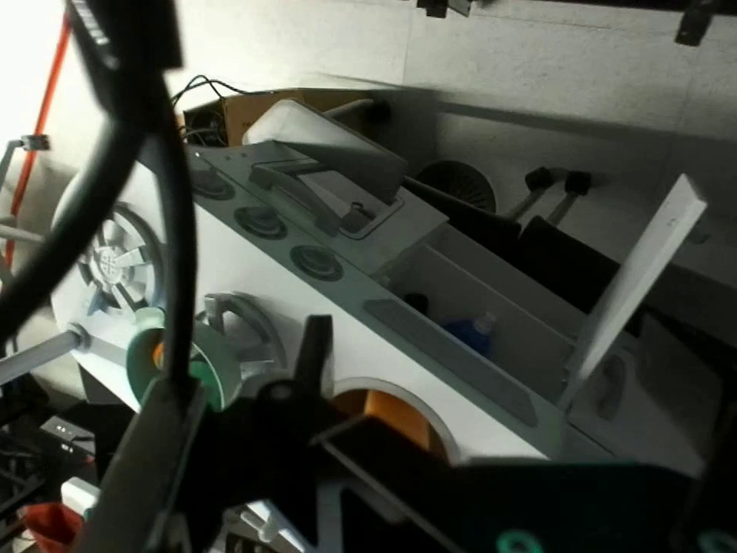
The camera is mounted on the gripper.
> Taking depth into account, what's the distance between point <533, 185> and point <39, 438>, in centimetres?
approx. 158.8 cm
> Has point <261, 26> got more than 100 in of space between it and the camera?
no
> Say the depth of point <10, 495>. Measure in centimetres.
approx. 185.8 cm
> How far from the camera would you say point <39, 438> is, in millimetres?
approx. 1717 mm
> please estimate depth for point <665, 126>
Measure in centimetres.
approx. 116.9 cm
